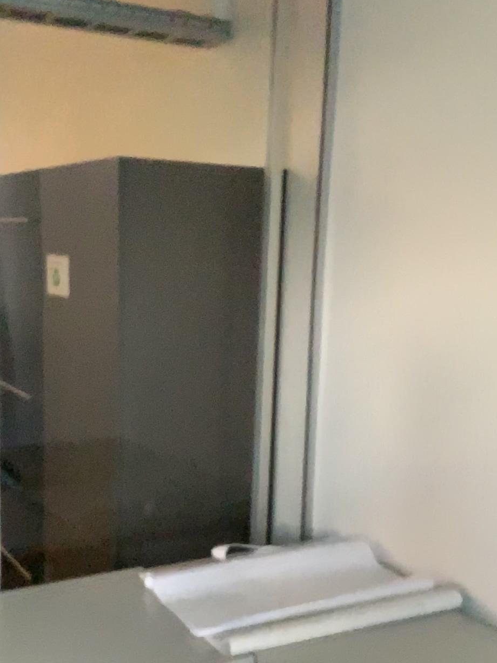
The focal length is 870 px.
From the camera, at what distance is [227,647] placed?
1937 millimetres

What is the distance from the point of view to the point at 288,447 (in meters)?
2.94

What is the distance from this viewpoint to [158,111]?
367cm

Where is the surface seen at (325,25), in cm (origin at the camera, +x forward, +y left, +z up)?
(274, -23, 93)

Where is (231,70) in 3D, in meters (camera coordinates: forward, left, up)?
(3.18, 0.06, 0.93)

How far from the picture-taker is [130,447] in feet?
8.88

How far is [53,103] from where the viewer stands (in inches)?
187

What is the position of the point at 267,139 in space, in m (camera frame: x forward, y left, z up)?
(2.71, -0.06, 0.58)

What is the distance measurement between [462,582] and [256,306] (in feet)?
3.54

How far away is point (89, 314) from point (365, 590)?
4.05 feet

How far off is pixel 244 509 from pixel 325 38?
1.54 metres

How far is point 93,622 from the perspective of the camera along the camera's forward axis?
6.71 ft

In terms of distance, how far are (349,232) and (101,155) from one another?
187 cm

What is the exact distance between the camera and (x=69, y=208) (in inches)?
115

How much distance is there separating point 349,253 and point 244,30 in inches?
38.0

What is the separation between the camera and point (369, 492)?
8.43ft

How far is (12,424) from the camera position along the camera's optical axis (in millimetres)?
3291

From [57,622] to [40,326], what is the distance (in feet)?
4.60
